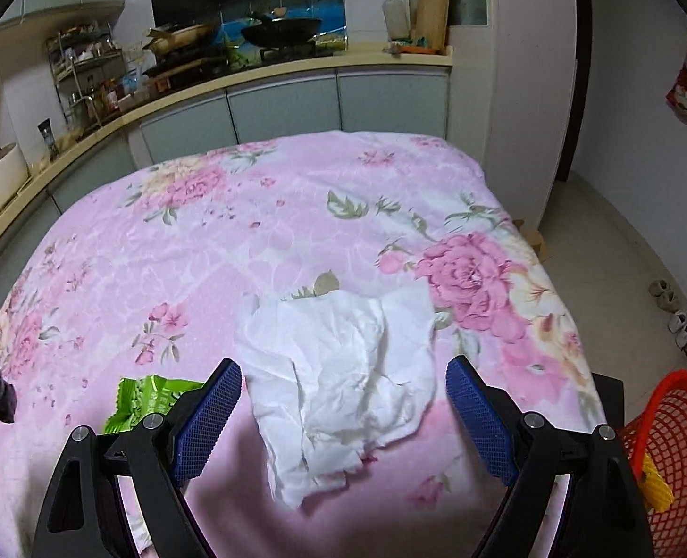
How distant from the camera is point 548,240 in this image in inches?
46.31

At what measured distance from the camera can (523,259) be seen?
0.173m

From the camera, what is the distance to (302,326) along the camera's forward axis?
0.150m

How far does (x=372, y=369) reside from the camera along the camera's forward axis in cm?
11.0

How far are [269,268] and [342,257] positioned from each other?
0.048 metres

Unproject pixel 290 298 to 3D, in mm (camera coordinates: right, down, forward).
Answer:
(-30, 11, 165)

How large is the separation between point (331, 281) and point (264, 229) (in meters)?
0.080

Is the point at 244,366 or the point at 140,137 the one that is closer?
the point at 244,366

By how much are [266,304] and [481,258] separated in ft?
0.452

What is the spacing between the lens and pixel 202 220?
9.22 inches

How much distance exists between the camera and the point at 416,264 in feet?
0.560

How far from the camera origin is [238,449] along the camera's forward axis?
0.109 metres

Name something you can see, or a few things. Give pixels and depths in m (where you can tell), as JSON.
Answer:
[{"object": "red mesh basket", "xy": [672, 471]}, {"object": "large crumpled white tissue", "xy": [347, 381], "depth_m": 0.104}, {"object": "green snack wrapper", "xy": [151, 400], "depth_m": 0.098}]

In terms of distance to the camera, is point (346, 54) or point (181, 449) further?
point (346, 54)

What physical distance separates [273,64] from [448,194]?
831mm

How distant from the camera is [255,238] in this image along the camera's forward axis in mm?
207

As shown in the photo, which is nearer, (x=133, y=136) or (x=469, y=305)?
(x=469, y=305)

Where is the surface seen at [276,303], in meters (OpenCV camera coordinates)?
(-0.038, 0.014, 0.164)
